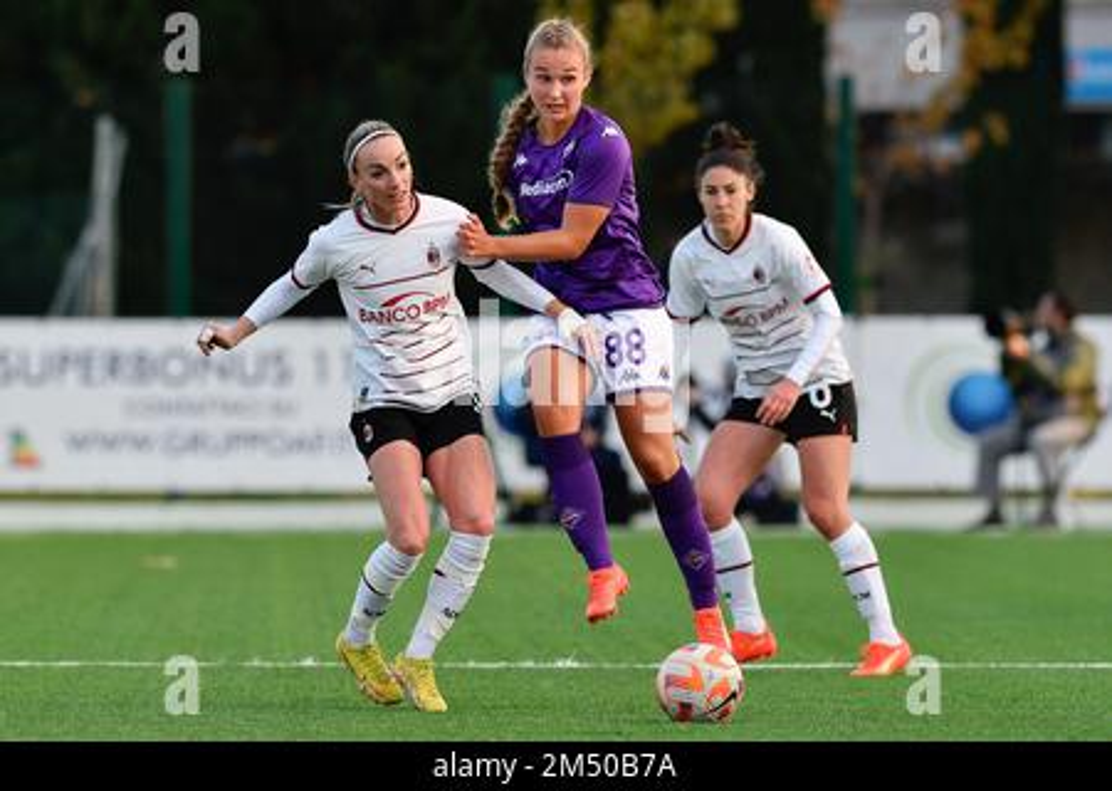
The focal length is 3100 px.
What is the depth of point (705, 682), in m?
10.469
